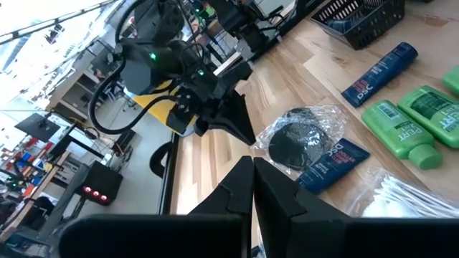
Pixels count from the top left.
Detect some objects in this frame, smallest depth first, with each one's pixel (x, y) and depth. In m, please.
clear plastic bag: [387, 196], 0.233 m
green shampoo bottle: [434, 110], 0.240 m
green shampoo bottle: [406, 139], 0.240 m
dark blue tube: [344, 155], 0.296 m
dark blue tube: [397, 60], 0.315 m
black round object: [300, 142], 0.354 m
clear plastic bag: [297, 138], 0.359 m
black plastic basket: [370, 19], 0.374 m
dark blue tube: [341, 26], 0.428 m
black box: [101, 185], 3.331 m
black monitor: [36, 125], 3.484 m

